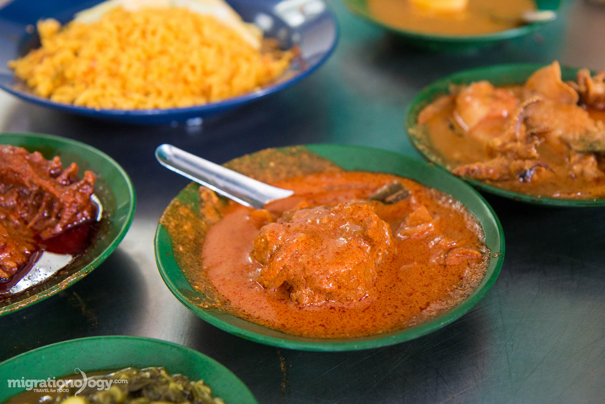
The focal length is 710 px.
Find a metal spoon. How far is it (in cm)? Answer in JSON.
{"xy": [219, 178], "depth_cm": 40.6}
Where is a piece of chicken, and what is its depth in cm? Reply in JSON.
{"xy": [322, 253], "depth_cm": 33.4}
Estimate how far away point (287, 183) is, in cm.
41.9
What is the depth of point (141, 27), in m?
0.54
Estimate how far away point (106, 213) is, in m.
0.40
